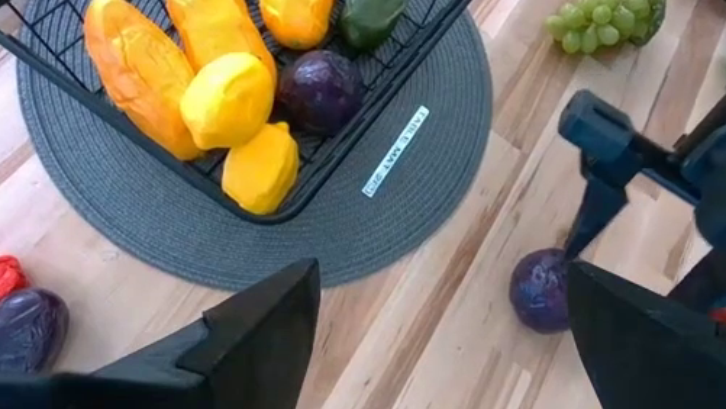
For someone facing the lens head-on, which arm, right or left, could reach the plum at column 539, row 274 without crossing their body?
left
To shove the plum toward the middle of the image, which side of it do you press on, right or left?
right
